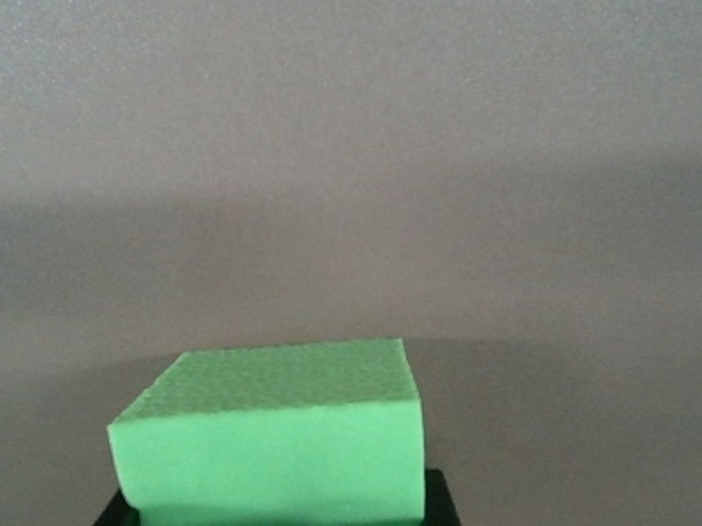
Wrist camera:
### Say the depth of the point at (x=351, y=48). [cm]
I'd say 16.3 centimetres.

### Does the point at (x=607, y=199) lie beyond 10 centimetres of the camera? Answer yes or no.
Yes.

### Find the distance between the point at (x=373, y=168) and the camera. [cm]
Somewhere near 17.0 centimetres.

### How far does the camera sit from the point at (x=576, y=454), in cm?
The camera is 18.8 centimetres from the point at (x=576, y=454).

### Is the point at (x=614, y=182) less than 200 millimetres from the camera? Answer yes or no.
Yes.

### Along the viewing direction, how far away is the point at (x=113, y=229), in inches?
Around 6.8 inches.

